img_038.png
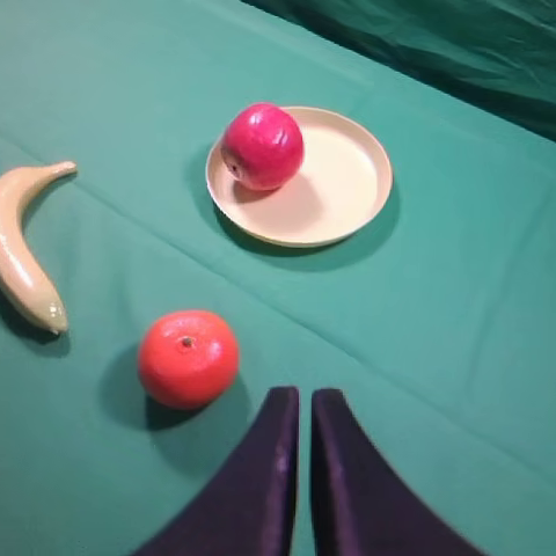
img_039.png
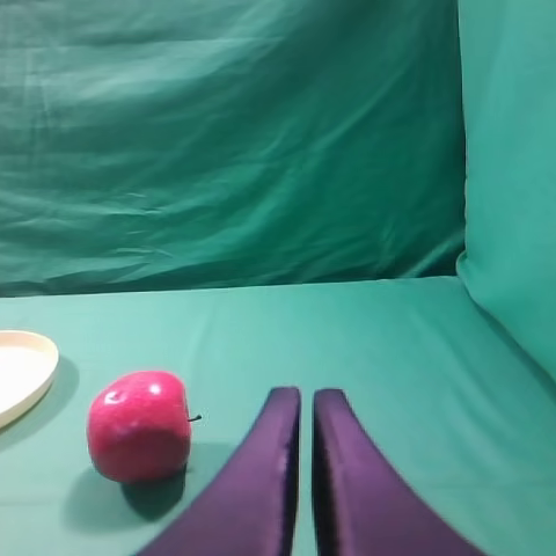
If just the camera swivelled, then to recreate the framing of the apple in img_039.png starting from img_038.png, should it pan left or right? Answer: right
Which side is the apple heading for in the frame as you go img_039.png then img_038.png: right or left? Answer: right
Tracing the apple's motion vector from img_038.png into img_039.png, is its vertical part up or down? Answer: down
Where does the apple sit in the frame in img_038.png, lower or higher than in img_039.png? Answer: higher
